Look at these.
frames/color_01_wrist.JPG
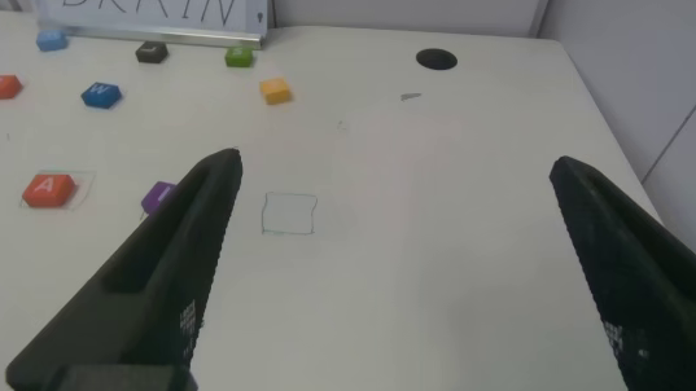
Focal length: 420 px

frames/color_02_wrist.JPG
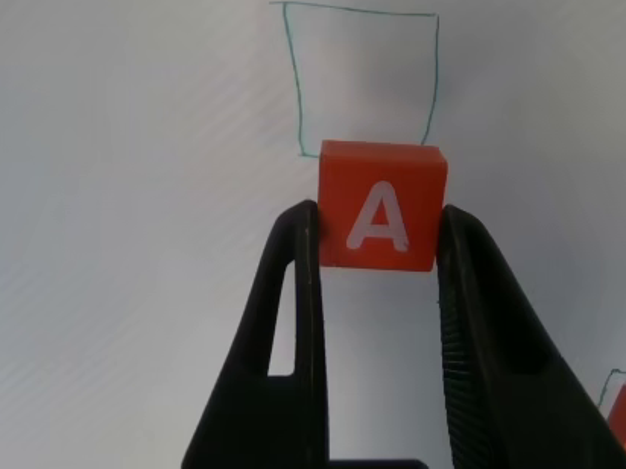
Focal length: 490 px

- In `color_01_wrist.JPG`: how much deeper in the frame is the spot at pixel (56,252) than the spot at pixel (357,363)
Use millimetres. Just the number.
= 62
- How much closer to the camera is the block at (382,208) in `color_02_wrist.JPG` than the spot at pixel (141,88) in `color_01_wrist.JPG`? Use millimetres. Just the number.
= 422
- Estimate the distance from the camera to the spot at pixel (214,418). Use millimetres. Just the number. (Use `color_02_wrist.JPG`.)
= 74
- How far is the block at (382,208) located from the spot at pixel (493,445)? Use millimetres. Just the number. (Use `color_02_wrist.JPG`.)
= 60
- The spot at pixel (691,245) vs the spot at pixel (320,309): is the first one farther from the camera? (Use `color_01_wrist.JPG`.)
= Yes.
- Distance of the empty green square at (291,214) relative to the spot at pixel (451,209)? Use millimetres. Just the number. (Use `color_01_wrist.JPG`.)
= 154
